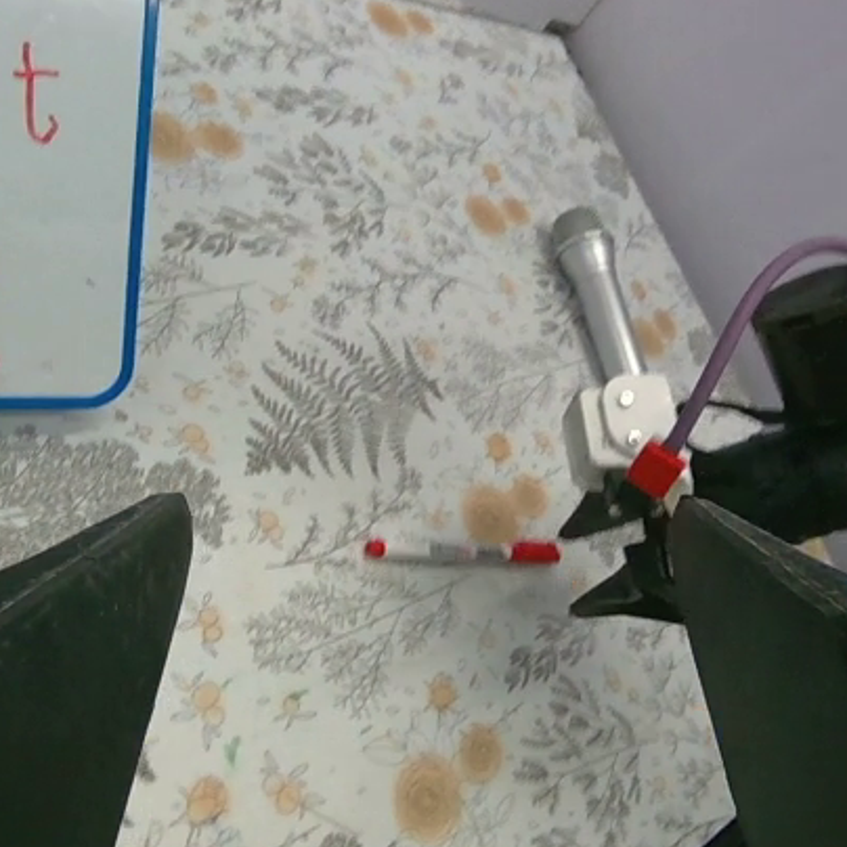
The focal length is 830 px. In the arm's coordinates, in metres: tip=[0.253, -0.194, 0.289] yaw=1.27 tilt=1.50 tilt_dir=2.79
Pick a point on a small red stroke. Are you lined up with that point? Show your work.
Small red stroke: pixel (28, 72)
Where the gripper would land if it went straight down: (52, 763)
Error right in the image ≈ -0.102 m
Error up in the image ≈ 0.232 m
Image right, in the arm's axes = (cos(yaw), sin(yaw)) = (cos(1.27), sin(1.27)) = (0.296, 0.955)
Image up, in the arm's axes = (-sin(yaw), cos(yaw)) = (-0.955, 0.296)
Move = error right · image right + error up · image up = -0.102 · (0.296, 0.955) + 0.232 · (-0.955, 0.296) = (-0.252, -0.029) m
New position = tip + move = (0.253, -0.194) + (-0.252, -0.029) = (0.001, -0.223) m
Distance to move = √((-0.252)² + (-0.029)²) = 0.254 m
Lined up (within 0.02 m)? 0.254 ≥ 0.02, so no
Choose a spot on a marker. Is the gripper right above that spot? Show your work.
Marker: pixel (439, 554)
Where the gripper would land if it went straight down: (52, 763)
Error right in the image ≈ 0.182 m
Error up in the image ≈ 0.139 m
Image right, in the arm's axes = (cos(yaw), sin(yaw)) = (cos(1.27), sin(1.27)) = (0.296, 0.955)
Image up, in the arm's axes = (-sin(yaw), cos(yaw)) = (-0.955, 0.296)
Move = error right · image right + error up · image up = 0.182 · (0.296, 0.955) + 0.139 · (-0.955, 0.296) = (-0.079, 0.215) m
New position = tip + move = (0.253, -0.194) + (-0.079, 0.215) = (0.174, 0.021) m
Distance to move = √((-0.079)² + 0.215²) = 0.229 m
Lined up (within 0.02 m)? 0.229 ≥ 0.02, so no
